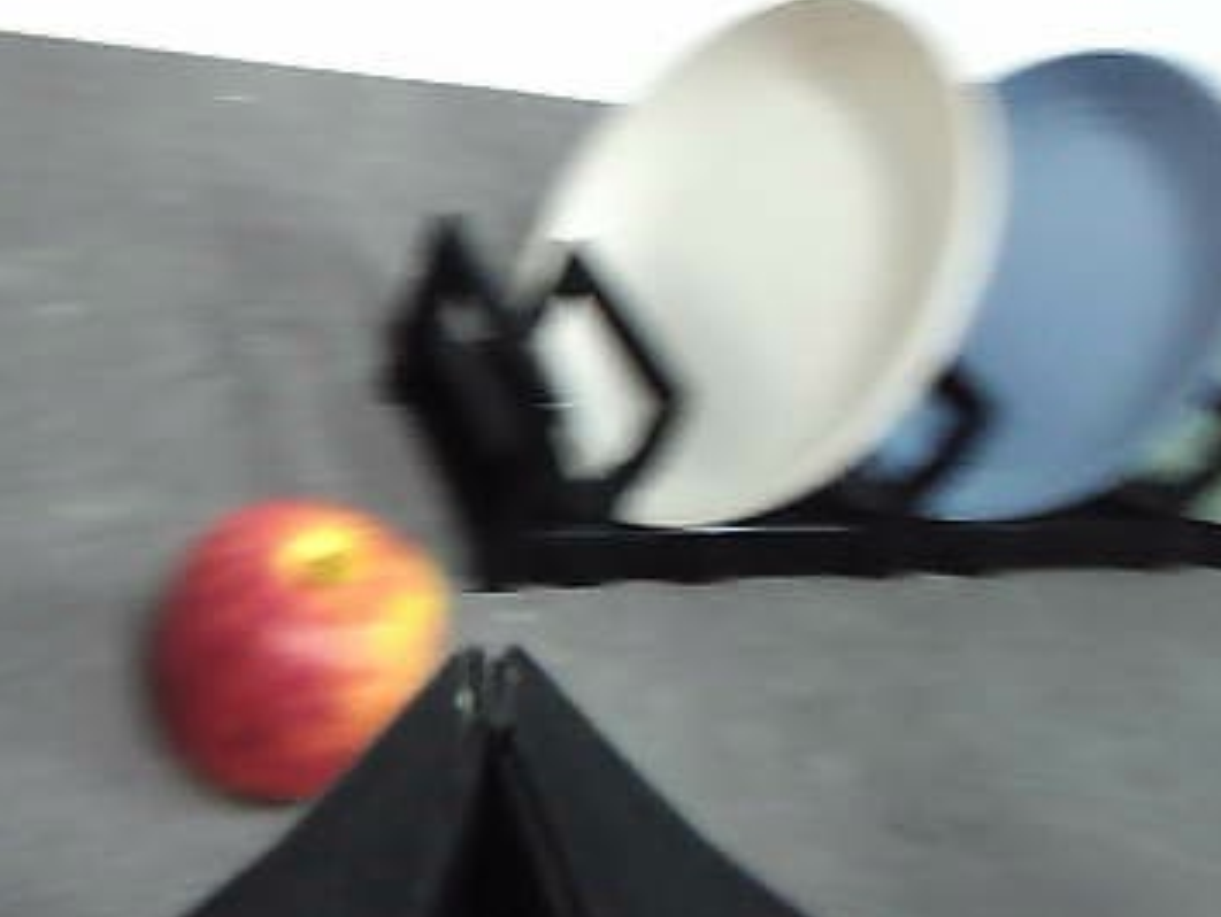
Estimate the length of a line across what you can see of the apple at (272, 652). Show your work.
True span ≈ 8.3 cm
Endpoints: (179, 759), (387, 524)
Span in pixels = √((387 − 179)² + (759 − 524)²) = 314 px
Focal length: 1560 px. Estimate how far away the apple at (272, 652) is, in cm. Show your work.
Depth = focal length × true span / span in pixels = 1560 × 8.3 / 314 = 41.2 cm
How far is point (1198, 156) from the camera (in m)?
0.59
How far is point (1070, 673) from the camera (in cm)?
58.5
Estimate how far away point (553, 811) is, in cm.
10.0
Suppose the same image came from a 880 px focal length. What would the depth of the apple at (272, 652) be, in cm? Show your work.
Depth = focal length × true span / span in pixels = 880 × 8.3 / 314 = 23.3 cm
